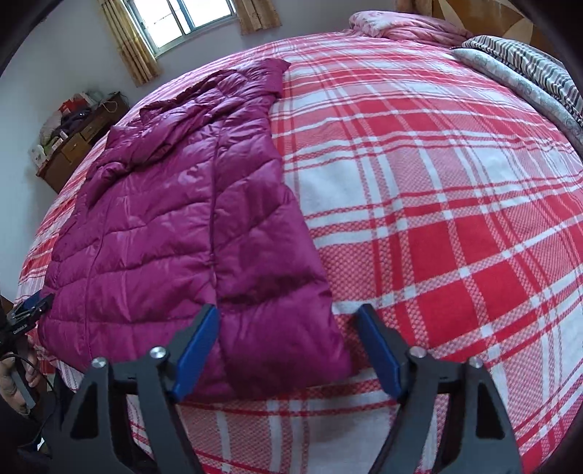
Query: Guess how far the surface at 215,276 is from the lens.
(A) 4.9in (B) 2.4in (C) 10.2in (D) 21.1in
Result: (A)
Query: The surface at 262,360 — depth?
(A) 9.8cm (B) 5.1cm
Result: (A)
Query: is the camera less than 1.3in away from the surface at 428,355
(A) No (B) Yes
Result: (A)
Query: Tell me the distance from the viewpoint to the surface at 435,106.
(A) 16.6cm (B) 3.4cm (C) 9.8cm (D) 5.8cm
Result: (A)
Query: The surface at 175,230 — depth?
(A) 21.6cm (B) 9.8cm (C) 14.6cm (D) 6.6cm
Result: (C)
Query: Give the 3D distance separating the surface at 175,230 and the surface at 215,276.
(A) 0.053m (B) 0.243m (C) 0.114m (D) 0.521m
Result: (A)
